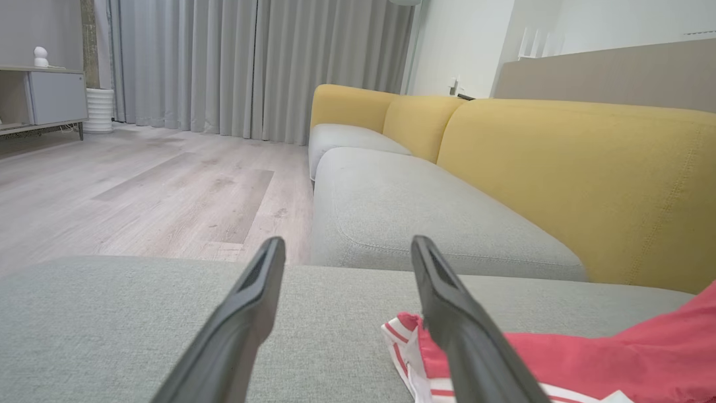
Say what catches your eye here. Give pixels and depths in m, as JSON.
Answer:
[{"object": "garment", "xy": [649, 359], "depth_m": 0.266}]

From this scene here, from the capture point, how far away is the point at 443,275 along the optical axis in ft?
0.290

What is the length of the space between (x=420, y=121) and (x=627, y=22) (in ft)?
3.285

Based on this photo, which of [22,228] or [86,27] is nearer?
[22,228]

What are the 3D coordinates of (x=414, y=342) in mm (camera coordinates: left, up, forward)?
(-41, -102, 229)

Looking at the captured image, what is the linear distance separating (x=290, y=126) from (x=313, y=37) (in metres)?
0.926

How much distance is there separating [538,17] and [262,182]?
5.881 ft

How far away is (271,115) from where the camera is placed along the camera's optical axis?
11.540 ft

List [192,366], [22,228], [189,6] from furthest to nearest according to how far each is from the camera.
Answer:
[189,6] > [22,228] > [192,366]

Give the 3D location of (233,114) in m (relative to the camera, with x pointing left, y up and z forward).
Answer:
(1.331, 0.930, 3.450)

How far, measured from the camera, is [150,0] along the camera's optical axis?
303.5cm

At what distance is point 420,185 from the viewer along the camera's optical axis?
95.5cm

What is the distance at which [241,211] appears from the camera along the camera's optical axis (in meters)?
1.509

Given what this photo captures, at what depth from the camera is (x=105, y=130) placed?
2.641m

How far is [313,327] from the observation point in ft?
0.931

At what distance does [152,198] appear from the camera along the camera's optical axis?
1489mm

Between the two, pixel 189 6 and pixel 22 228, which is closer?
pixel 22 228

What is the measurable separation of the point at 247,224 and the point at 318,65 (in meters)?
2.579
